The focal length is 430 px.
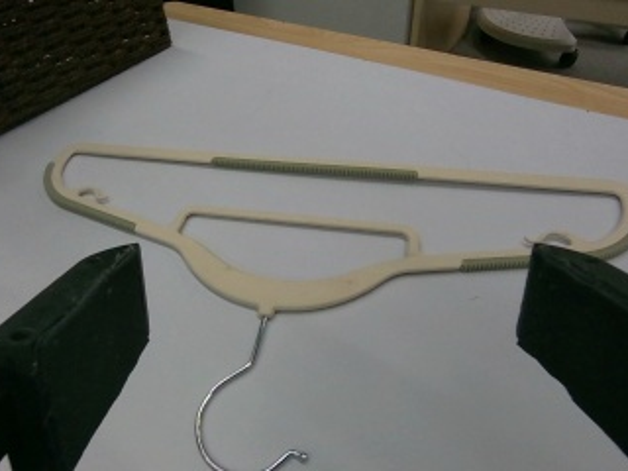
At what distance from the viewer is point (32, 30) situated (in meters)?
0.351

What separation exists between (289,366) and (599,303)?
15.3cm

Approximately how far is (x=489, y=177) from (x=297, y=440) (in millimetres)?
208

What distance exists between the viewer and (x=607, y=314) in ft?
0.246

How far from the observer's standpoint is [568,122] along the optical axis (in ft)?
1.101

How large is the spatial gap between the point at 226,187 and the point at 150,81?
200mm

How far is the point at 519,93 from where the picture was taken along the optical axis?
1.343ft

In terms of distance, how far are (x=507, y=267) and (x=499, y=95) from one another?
0.195 meters

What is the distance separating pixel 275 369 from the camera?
20.5 centimetres

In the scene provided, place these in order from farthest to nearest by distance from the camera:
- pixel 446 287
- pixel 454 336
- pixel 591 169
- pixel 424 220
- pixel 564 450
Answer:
1. pixel 591 169
2. pixel 424 220
3. pixel 446 287
4. pixel 454 336
5. pixel 564 450

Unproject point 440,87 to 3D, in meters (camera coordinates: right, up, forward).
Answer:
(0.112, 0.132, 0.384)

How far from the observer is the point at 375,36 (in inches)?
58.44

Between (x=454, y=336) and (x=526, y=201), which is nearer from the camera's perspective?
(x=454, y=336)

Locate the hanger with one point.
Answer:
[301,285]

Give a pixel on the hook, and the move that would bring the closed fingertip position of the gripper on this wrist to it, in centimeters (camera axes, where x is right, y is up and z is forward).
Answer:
(199, 413), offset (-5.5, -7.4, 7.7)

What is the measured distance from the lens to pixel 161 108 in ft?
1.253

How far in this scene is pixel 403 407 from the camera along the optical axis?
0.626 ft

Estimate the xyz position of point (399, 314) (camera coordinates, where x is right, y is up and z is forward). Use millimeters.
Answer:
(44, -41, 224)

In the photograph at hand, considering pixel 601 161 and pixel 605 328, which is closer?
pixel 605 328
